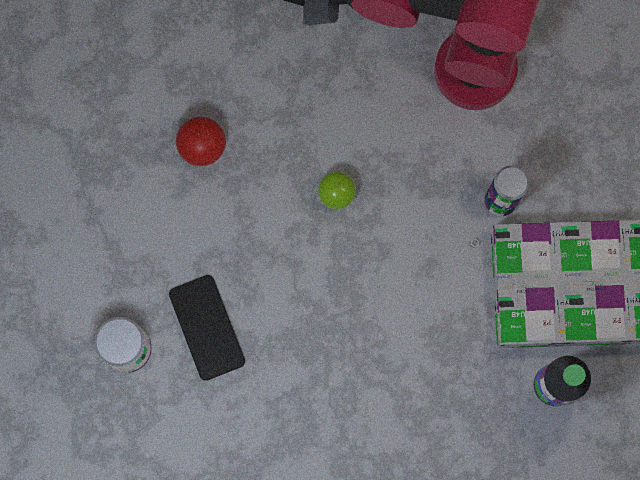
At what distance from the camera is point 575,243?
2255 mm

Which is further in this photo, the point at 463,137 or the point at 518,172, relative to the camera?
the point at 463,137

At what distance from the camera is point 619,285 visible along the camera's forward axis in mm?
2244

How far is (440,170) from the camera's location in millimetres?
2329

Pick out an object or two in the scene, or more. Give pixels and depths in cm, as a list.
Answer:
- can (123,344): 216.7 cm
- bottle (562,381): 211.7 cm

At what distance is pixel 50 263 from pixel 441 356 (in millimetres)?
630

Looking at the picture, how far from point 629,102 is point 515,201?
0.299m

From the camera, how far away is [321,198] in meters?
2.284

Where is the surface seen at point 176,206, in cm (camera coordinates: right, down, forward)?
(-22.7, -5.3, 231.7)

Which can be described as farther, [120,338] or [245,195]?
[245,195]

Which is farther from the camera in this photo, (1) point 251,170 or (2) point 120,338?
(1) point 251,170

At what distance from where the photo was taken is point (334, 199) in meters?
2.270

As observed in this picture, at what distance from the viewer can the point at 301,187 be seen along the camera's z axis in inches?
91.46

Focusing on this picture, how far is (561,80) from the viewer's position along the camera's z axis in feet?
7.732

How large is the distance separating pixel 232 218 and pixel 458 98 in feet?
1.330

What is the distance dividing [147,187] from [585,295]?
2.318 feet

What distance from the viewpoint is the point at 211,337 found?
2.271m

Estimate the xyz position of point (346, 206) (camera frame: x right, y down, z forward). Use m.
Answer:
(0.042, -0.053, 2.292)
